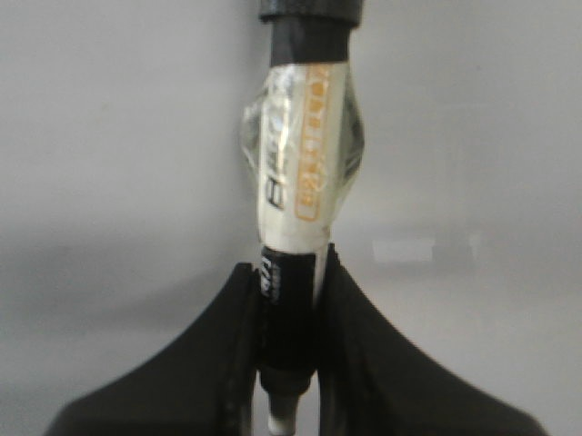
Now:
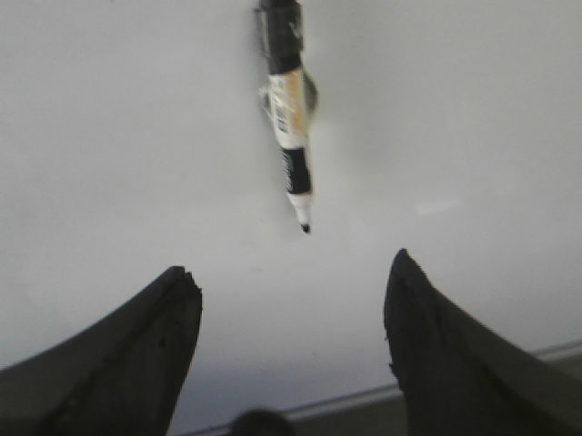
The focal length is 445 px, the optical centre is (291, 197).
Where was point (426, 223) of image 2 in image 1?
hidden
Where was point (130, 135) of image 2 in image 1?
out of view
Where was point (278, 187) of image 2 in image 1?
hidden
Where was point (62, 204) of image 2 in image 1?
out of view
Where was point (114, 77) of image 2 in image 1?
out of view
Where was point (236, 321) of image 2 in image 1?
out of view
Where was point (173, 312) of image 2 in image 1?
on the gripper
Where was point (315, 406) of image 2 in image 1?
out of view
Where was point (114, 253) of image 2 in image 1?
out of view
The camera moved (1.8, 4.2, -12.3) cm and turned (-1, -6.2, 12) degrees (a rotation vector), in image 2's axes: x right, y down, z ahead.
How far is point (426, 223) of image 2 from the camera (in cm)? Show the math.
Match in image 1: hidden, so can't triangulate
Estimated depth ≈ 29.4 cm
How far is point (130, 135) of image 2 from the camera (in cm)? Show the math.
Match in image 1: out of view, so can't triangulate
Estimated depth ≈ 24.6 cm
